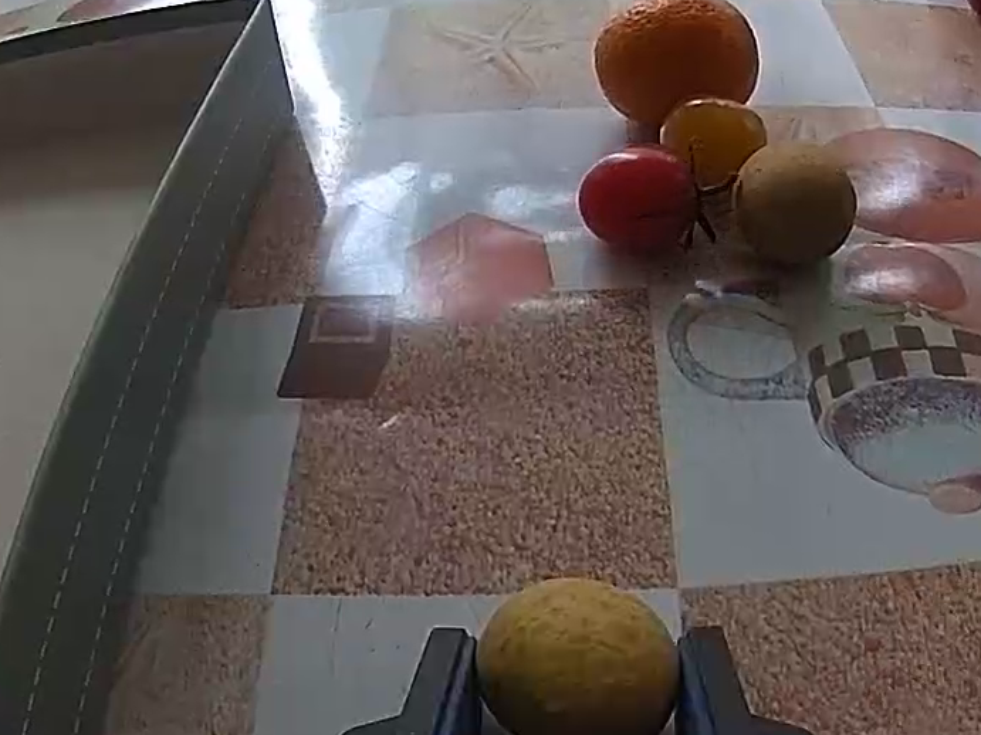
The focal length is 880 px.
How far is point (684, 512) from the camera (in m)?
0.144
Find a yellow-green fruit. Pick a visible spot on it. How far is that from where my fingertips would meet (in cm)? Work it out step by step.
Where the fingertips would meet: at (577, 659), depth ≈ 13.1 cm
Yellow-green fruit: at (577, 667), depth ≈ 10.6 cm
Ahead = object depth − fingertip depth = 10.6 − 13.1 = -2.5 cm
Right of the fingertips ≈ 0.0 cm
Down from the fingertips ≈ -0.5 cm
Straight-line distance = √(ahead² + right² + down²) = √((-2.5)² + 0.0² + (-0.5)²) = 2.5 cm
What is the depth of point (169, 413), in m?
0.157
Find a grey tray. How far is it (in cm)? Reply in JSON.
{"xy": [173, 310], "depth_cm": 14.9}
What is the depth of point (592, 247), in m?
0.179
